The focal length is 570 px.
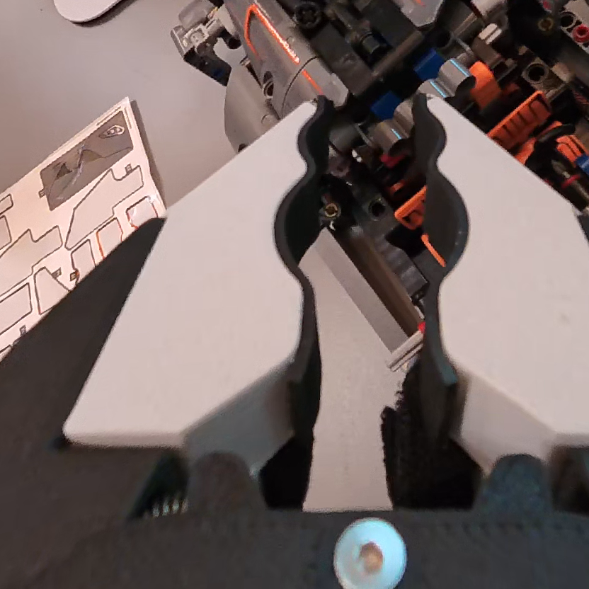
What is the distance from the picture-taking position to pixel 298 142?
111 millimetres

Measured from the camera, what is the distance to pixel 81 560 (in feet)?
0.193

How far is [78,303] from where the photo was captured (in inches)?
3.37

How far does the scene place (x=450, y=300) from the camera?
78 mm

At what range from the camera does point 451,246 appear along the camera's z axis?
0.099 meters

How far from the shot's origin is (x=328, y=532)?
57 mm

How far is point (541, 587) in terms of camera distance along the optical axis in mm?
52

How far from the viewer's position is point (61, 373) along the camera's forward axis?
78mm

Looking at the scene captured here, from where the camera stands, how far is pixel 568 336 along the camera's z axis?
0.238 ft
